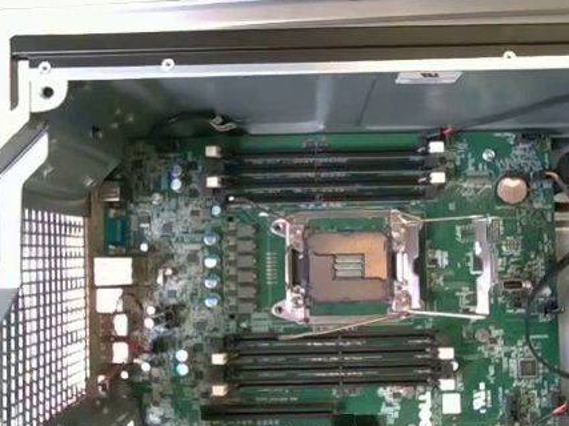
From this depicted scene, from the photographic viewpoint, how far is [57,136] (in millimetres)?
244

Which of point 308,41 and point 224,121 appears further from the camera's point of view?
point 224,121

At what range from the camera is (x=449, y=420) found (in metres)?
0.34

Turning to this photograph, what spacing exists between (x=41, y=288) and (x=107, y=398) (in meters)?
0.11

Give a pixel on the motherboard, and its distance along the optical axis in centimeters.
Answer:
(489, 349), 34.4 centimeters

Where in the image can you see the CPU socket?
[348, 264]

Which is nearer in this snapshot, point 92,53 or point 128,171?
point 92,53

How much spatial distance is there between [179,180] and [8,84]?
0.15 metres

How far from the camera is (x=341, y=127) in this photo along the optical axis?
0.35m

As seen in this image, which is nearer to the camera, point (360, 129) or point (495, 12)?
point (360, 129)

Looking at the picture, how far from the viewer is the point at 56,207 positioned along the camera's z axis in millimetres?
295

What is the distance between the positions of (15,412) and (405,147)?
0.27 metres

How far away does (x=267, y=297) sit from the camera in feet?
1.17

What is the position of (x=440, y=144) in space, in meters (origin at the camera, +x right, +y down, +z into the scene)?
(0.102, -0.045, 0.340)

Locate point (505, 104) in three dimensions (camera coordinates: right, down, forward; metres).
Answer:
(0.127, -0.062, 0.295)

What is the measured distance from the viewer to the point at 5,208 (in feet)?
0.76

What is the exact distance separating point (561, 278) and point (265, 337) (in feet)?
0.69

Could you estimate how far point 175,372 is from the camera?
14.04 inches

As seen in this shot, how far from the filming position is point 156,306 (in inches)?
14.07
